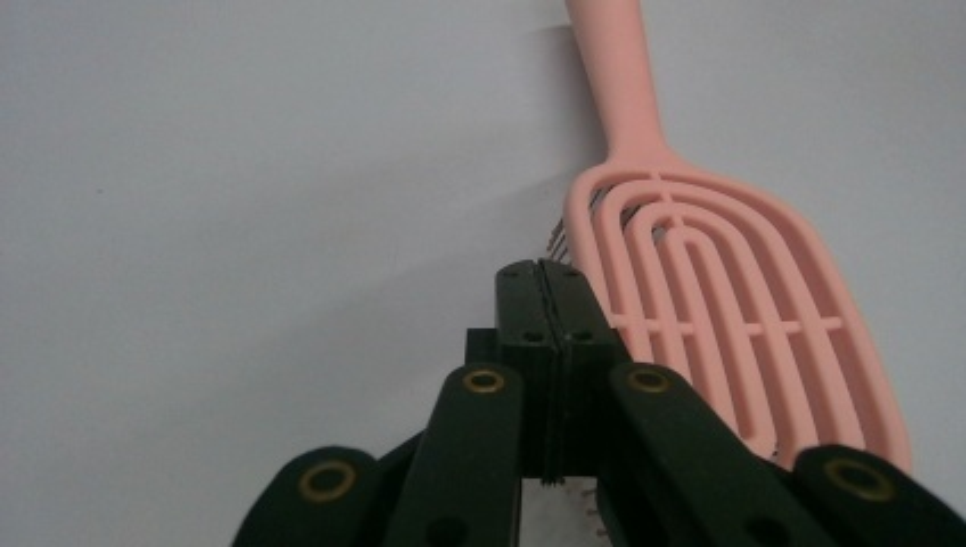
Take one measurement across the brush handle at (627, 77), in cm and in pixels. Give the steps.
Real span ≈ 2.1 cm
Edges: (592, 86), (650, 73)
Span in the image = sqrt((650 - 592)^2 + (86 - 73)^2) = 59 px
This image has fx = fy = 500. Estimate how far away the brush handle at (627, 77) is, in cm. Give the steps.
Distance from the camera = focal length * real span / span in the image = 500 * 2.1 / 59 = 17.8 cm
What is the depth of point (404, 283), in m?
0.155
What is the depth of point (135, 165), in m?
0.168
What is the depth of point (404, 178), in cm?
17.5
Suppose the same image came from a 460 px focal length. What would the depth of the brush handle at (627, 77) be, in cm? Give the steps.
Distance from the camera = focal length * real span / span in the image = 460 * 2.1 / 59 = 16.4 cm
